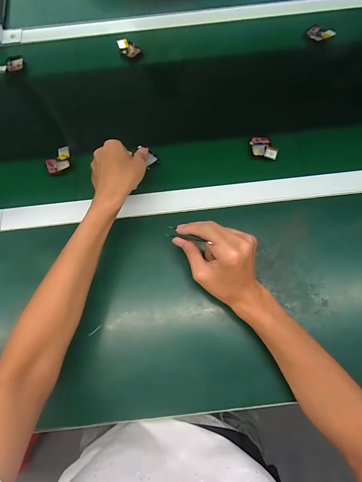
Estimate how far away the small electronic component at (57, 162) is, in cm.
49.2
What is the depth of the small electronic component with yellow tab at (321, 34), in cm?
56.8
